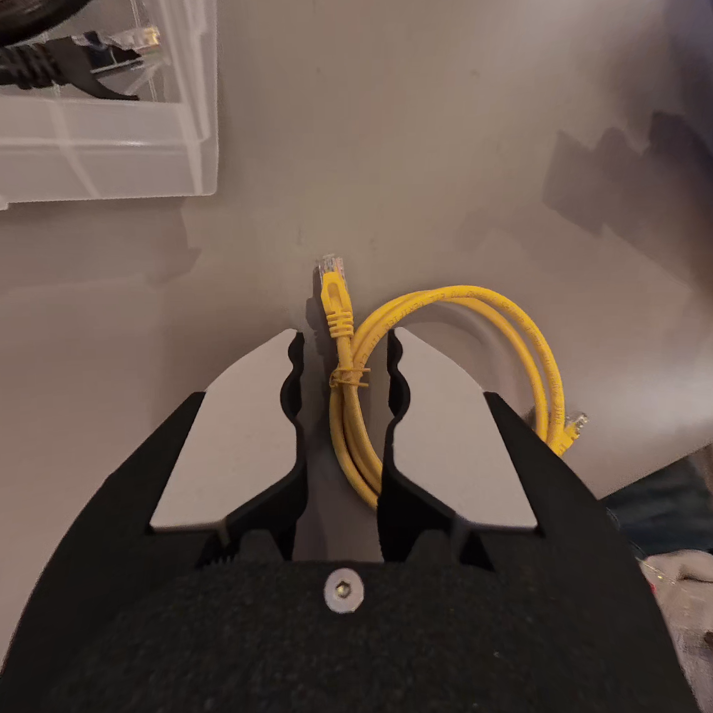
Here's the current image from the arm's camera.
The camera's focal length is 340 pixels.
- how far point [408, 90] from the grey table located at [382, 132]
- ~0.034 m
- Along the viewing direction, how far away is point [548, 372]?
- Close to 0.185 m.
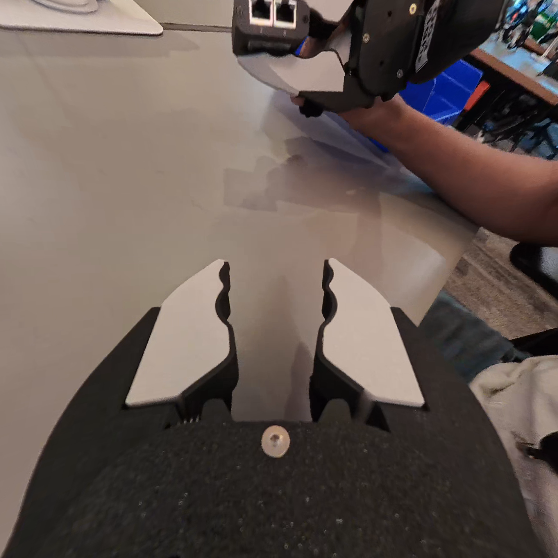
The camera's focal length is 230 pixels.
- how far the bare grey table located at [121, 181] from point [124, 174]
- ~0.010 m
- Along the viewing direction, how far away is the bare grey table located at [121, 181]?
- Close to 0.213 m.
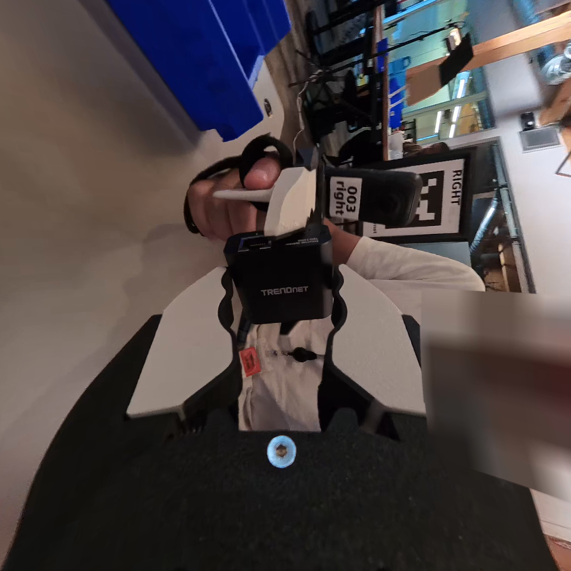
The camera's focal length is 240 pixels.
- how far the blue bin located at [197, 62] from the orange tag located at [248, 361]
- ~0.442 m
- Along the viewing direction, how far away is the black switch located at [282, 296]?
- Close to 0.128 m.
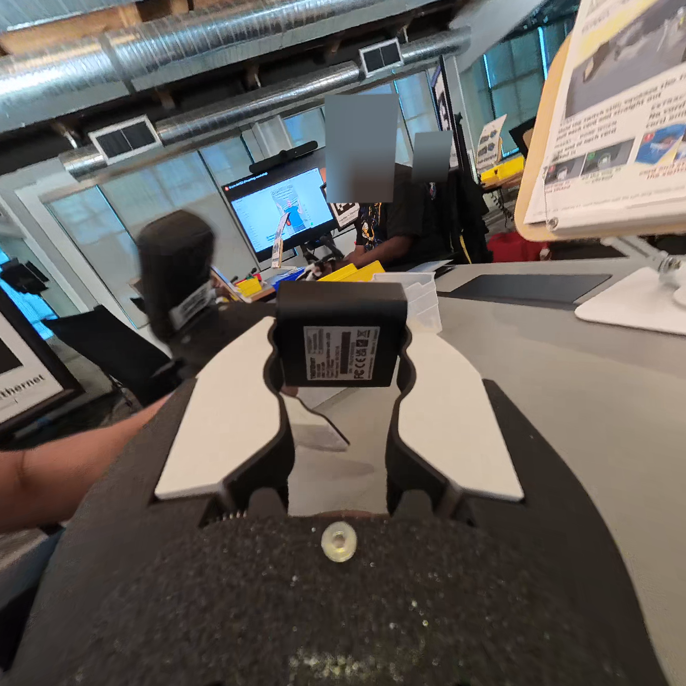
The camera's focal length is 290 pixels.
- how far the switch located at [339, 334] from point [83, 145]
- ~5.351 m
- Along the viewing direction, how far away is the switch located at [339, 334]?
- Close to 0.115 m.
